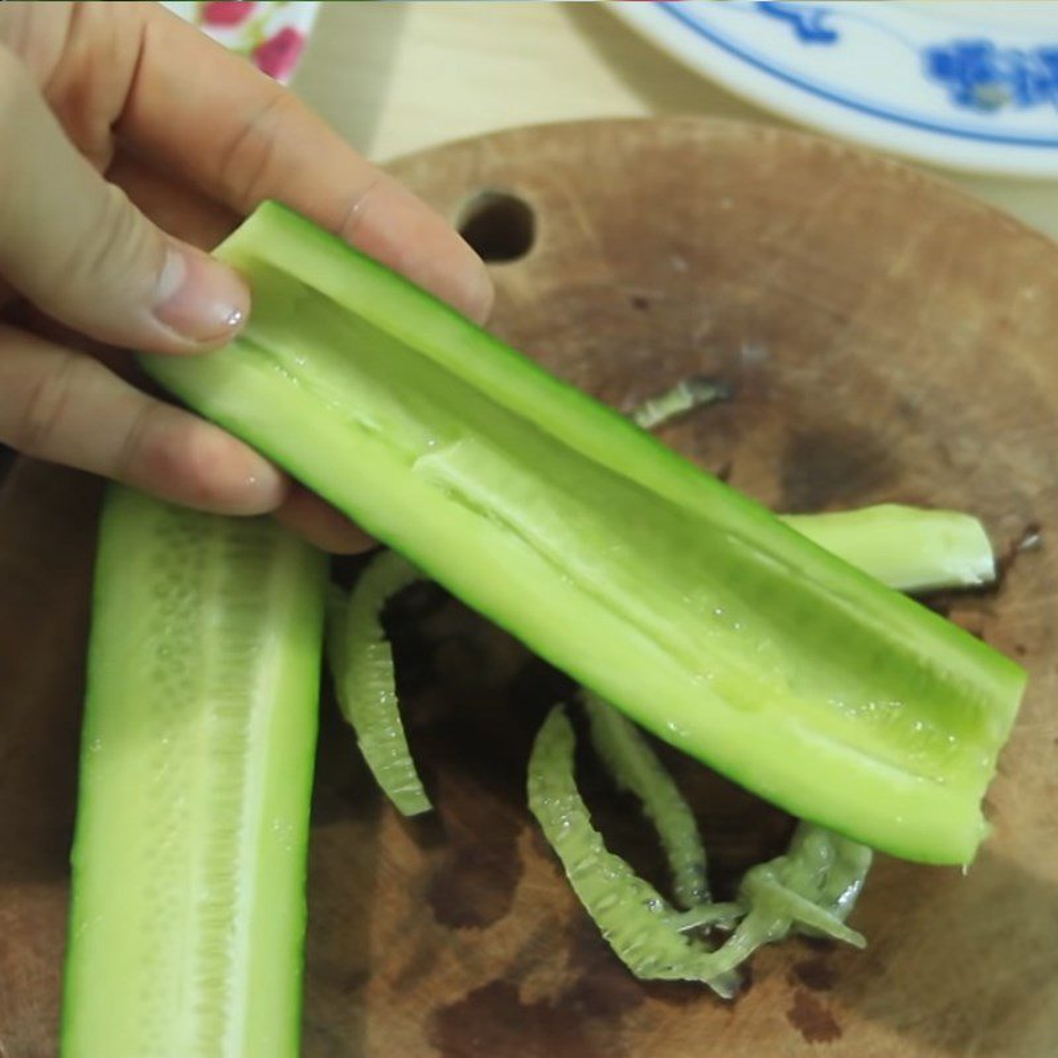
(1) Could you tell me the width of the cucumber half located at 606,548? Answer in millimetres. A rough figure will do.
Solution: To grasp the cucumber half located at 606,548, the gripper must open about 40 millimeters.
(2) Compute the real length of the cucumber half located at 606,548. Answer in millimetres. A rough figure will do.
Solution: Measured end to end, the cucumber half located at 606,548 is approximately 155 millimeters.
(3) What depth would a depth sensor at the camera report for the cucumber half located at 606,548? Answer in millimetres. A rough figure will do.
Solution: From the viewpoint of this photo, the cucumber half located at 606,548 is 313 millimeters away.
